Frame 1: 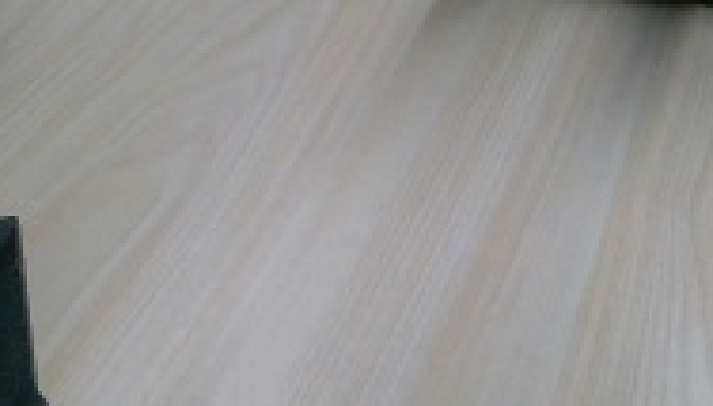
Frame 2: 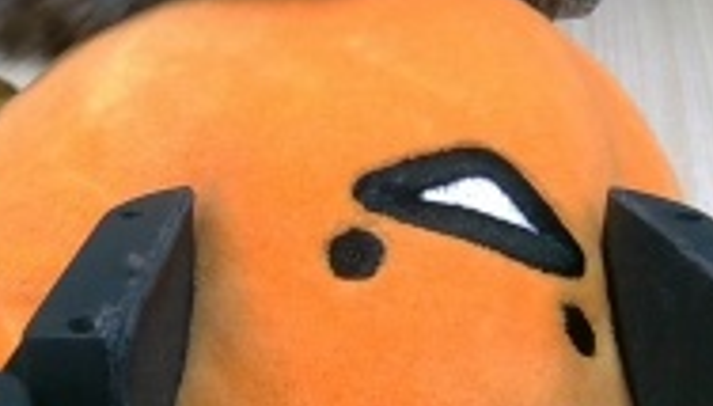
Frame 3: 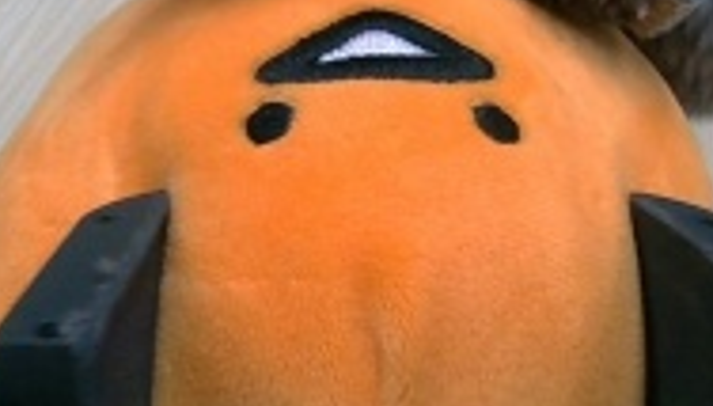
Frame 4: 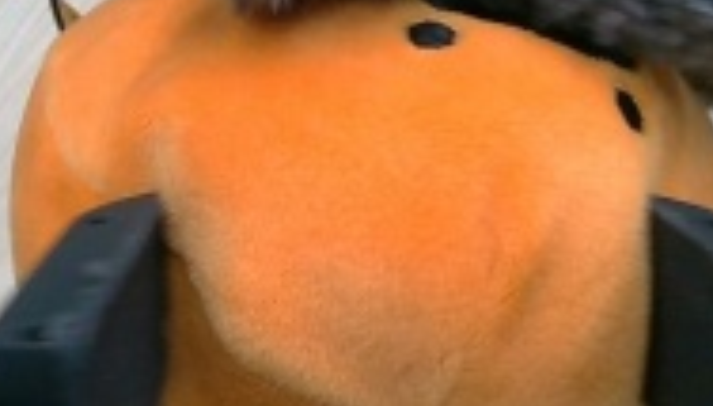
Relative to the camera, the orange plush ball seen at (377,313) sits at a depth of 78 mm.
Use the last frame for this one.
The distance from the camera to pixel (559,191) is 87 mm.
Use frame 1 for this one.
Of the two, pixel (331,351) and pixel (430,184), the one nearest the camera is pixel (331,351).
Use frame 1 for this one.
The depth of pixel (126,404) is 194 mm.
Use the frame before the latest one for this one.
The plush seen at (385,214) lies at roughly 83 mm from the camera.
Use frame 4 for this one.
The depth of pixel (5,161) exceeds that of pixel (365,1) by 162 mm.
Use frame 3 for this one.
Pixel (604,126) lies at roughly 97 mm from the camera.
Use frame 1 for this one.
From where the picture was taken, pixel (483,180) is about 240 mm away.
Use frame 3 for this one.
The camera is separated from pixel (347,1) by 98 mm.
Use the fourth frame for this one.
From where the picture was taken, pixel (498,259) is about 82 mm away.
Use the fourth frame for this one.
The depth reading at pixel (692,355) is 82 mm.
